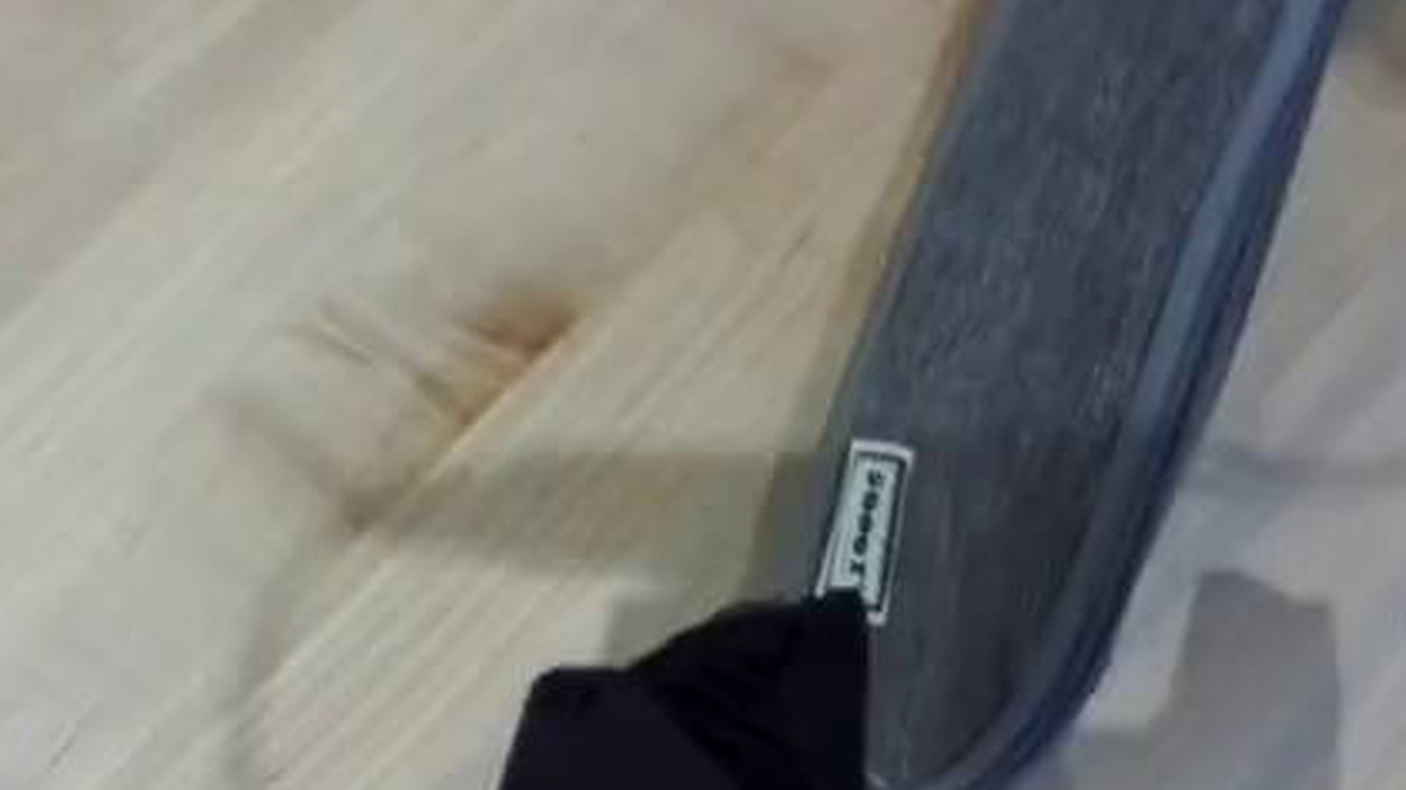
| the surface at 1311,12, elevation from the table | 0.098m |
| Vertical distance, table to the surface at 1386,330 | 0.000m |
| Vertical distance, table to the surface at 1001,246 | 0.066m |
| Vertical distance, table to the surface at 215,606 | 0.000m |
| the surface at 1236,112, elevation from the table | 0.098m |
